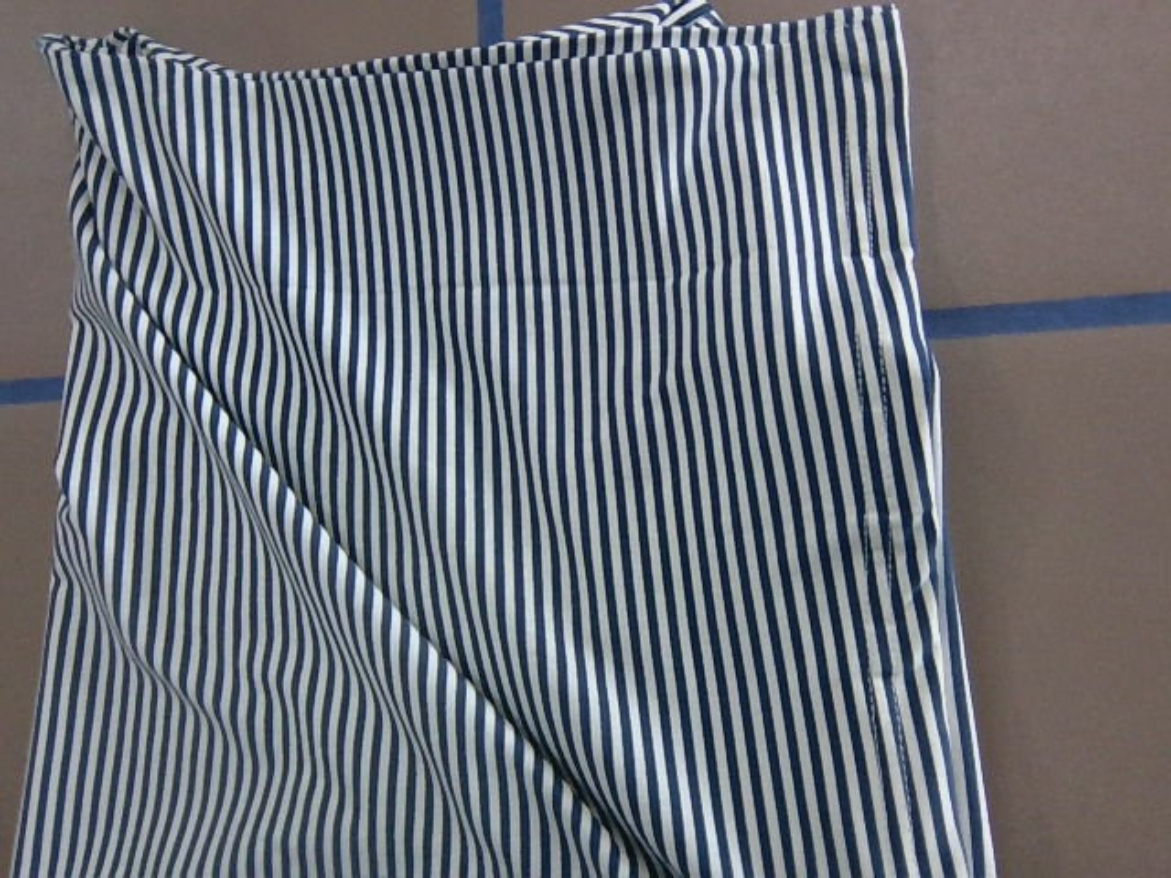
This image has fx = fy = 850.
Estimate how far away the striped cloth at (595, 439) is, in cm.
29.4
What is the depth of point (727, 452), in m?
0.269
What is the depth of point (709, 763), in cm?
25.7
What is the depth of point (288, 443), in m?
0.297
